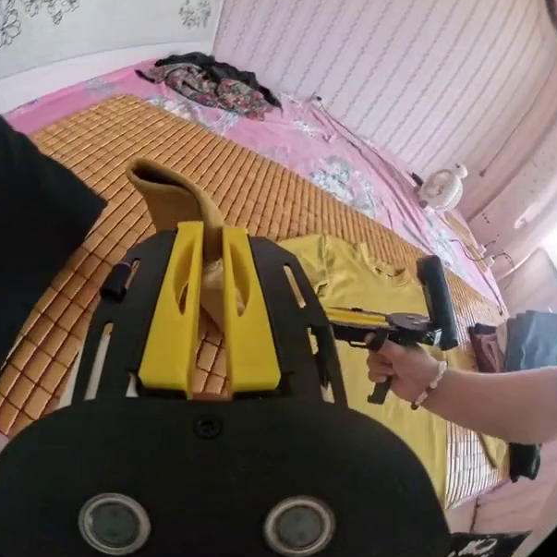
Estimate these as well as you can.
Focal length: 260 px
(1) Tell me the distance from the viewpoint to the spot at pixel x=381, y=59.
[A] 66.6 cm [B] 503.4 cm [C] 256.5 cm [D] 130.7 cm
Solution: D
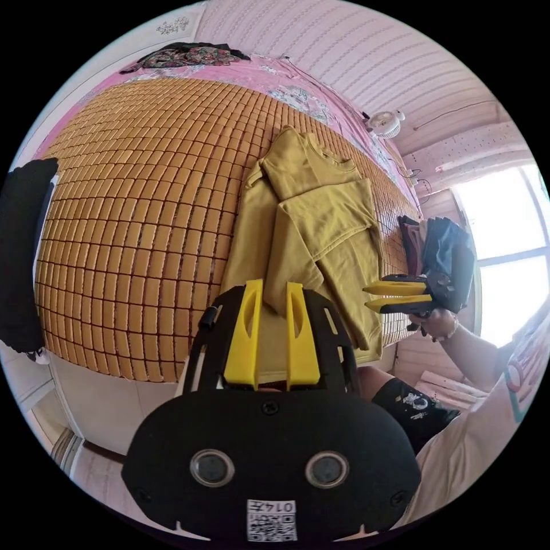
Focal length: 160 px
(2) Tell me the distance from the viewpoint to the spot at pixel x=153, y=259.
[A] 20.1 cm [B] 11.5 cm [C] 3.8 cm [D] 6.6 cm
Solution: A
